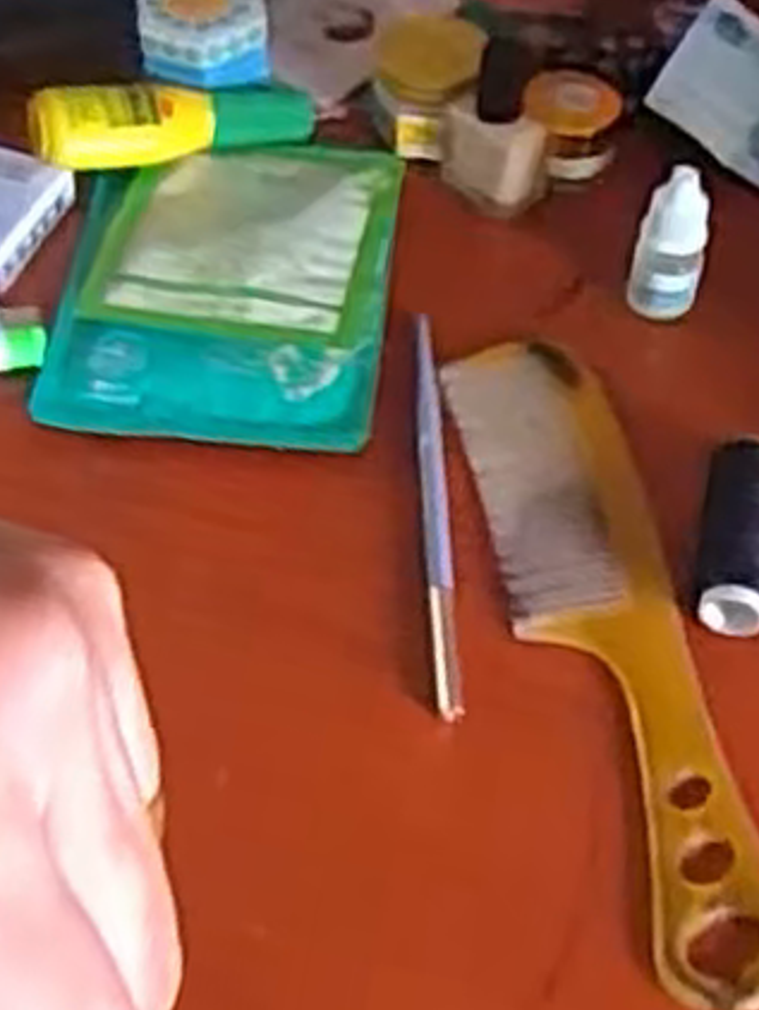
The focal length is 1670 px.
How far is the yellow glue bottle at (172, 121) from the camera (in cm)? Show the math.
Opposite edges: (28, 132), (319, 117)
Actual span across the line of sight ≈ 10.0 cm
Apparent span = √((319 − 28)² + (132 − 117)²) = 291 px
Distance = focal length × actual span ÷ apparent span = 1670 × 10.0 ÷ 291 = 57.4 cm
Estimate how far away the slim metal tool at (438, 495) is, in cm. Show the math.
Opposite edges: (421, 315), (448, 723)
Actual span across the line of sight ≈ 11.8 cm
Apparent span = √((448 − 421)² + (723 − 315)²) = 409 px
Distance = focal length × actual span ÷ apparent span = 1670 × 11.8 ÷ 409 = 48.2 cm
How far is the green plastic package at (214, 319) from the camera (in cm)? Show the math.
Opposite edges: (55, 307), (388, 307)
Actual span across the line of sight ≈ 10.7 cm
Apparent span = 388 − 55 = 333 px
Distance = focal length × actual span ÷ apparent span = 1670 × 10.7 ÷ 333 = 53.7 cm
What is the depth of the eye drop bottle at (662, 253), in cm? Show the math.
Opposite edges: (687, 163), (655, 323)
Actual span across the line of sight ≈ 5.1 cm
Apparent span = √((687 − 655)² + (323 − 163)²) = 163 px
Distance = focal length × actual span ÷ apparent span = 1670 × 5.1 ÷ 163 = 52.3 cm
